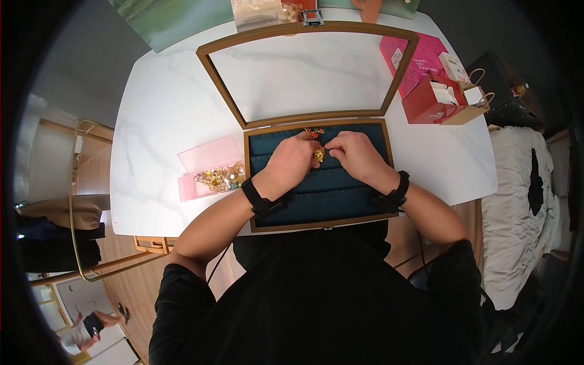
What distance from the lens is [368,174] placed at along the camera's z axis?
1.073ft

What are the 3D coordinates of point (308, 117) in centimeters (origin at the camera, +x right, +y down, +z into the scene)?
(2.3, -16.6, 41.7)

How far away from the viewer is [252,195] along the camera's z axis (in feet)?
1.053

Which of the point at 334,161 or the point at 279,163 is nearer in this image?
the point at 279,163

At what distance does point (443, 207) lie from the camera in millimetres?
288

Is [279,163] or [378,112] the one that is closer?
[279,163]

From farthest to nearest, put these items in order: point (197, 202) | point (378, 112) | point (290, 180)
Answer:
point (197, 202) > point (378, 112) > point (290, 180)

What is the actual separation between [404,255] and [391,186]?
3.222ft

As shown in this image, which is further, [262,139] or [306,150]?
[262,139]

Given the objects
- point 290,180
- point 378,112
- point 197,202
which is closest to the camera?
point 290,180

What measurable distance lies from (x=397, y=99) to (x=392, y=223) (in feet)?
2.895

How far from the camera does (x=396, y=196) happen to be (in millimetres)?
314

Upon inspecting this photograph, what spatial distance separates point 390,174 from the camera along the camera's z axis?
1.033ft

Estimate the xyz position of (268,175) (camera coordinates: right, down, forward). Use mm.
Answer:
(-53, -24, 335)

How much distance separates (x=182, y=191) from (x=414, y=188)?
0.565 metres

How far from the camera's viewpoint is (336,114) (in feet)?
1.356

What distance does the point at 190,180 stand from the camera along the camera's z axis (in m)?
0.458

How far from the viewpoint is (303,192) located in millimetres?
422

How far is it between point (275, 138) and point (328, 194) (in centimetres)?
18.2

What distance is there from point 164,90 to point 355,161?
71.3 centimetres

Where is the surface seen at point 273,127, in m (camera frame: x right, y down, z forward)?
(-0.058, -0.145, 0.429)

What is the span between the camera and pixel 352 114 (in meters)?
0.411

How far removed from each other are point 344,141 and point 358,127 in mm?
117
